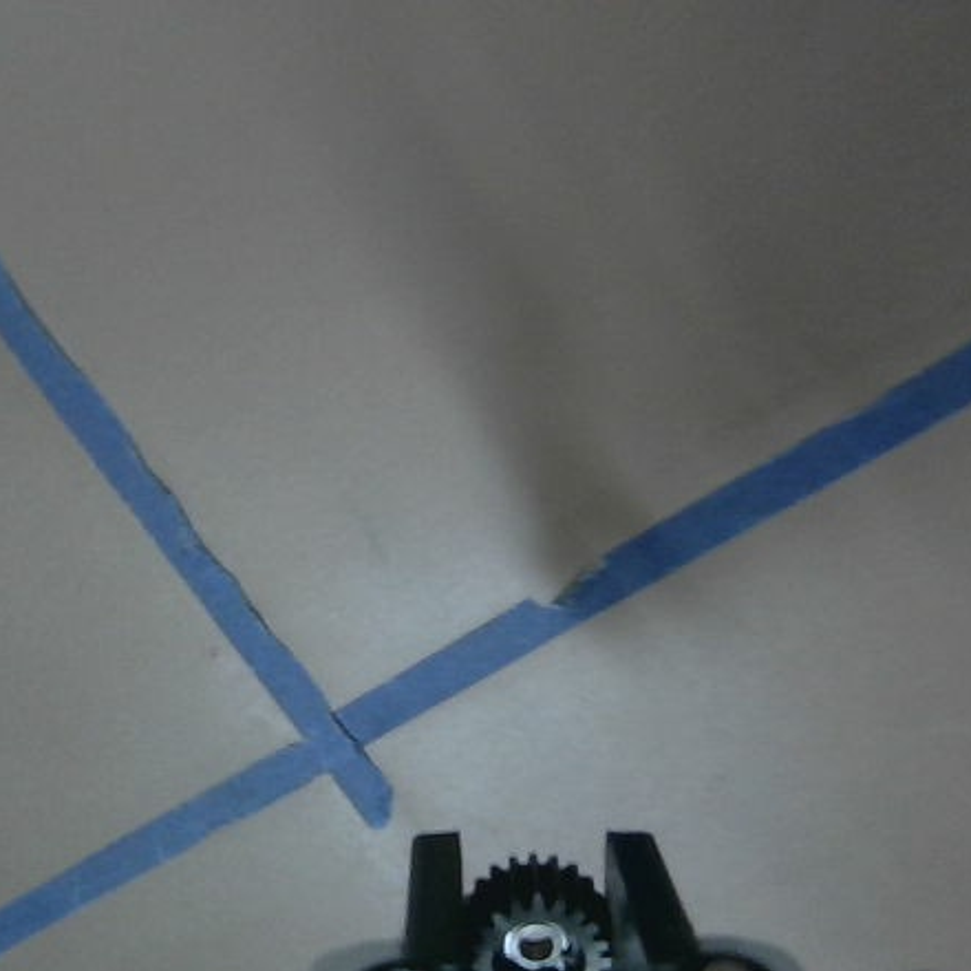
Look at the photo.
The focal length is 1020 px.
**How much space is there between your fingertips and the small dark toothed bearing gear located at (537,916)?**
roughly 2.7cm

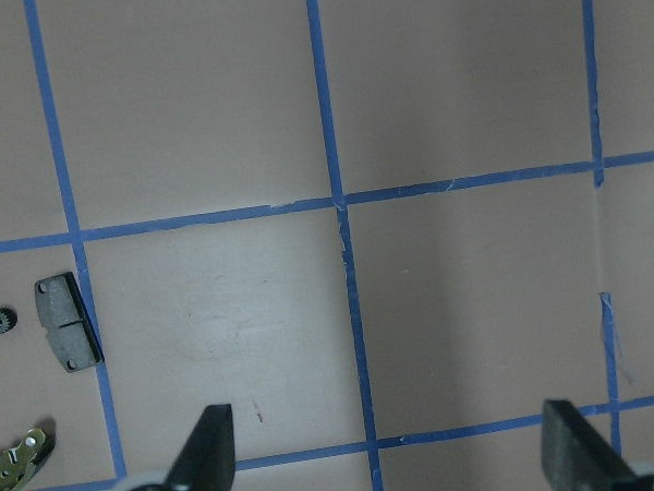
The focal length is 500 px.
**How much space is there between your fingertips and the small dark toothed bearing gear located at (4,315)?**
roughly 43.2cm

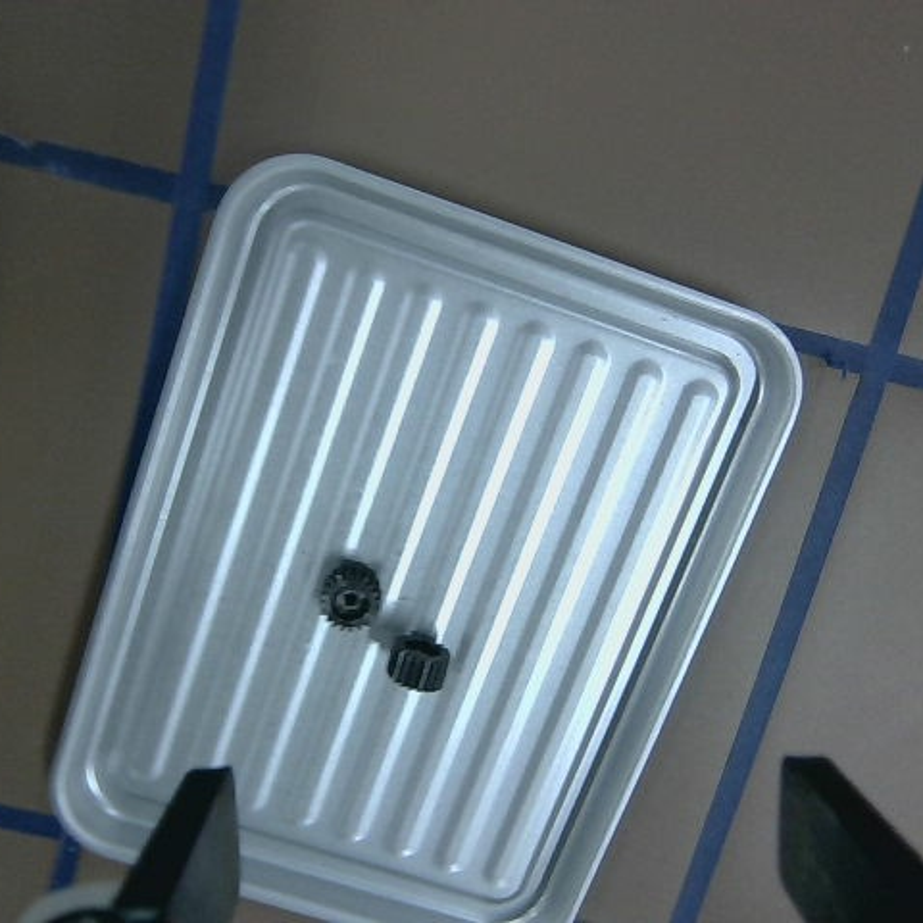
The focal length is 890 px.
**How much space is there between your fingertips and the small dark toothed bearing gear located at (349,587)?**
roughly 15.0cm

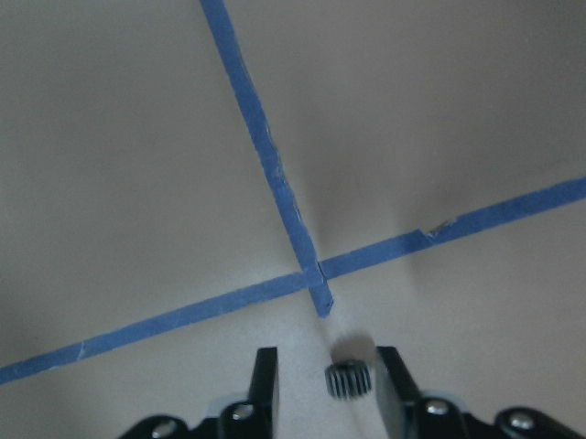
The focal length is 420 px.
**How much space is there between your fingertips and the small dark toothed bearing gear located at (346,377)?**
roughly 5.4cm

